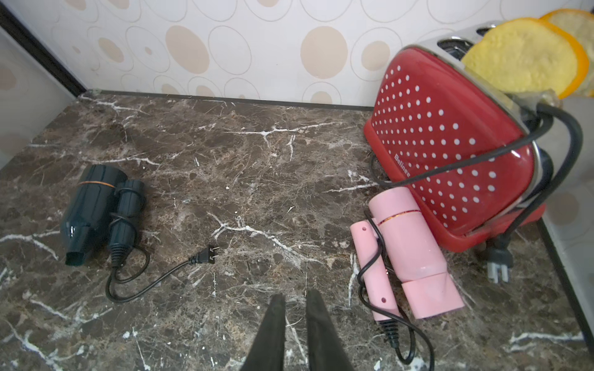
[request] What's the planar correction from the current tool axis to the red dotted toaster?
[reply] Right by 17.7 centimetres, up by 4.3 centimetres
[request] How far forward is the pink hair dryer, measured from the fingertips along where the gripper points?
[reply] Around 14.6 centimetres
[request] What's the along-axis gap between the gripper tips and the red dotted toaster?
[reply] Around 19.9 centimetres
[request] For the pink hair dryer, what's the left/right correction for the gripper?
[reply] Right by 15.7 centimetres
